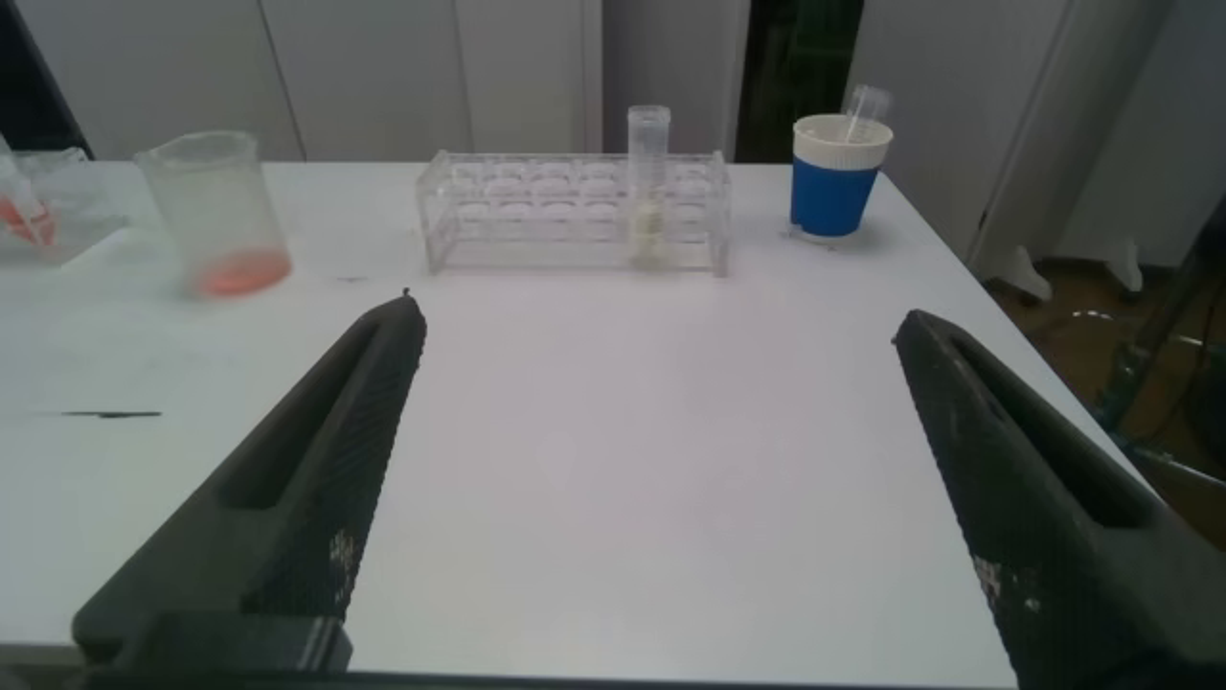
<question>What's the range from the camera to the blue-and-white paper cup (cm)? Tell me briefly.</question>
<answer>It's about 48.8 centimeters away.</answer>
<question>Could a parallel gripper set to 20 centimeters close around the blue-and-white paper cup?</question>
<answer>Yep.</answer>
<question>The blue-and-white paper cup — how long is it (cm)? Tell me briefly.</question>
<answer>close to 9.9 centimeters</answer>
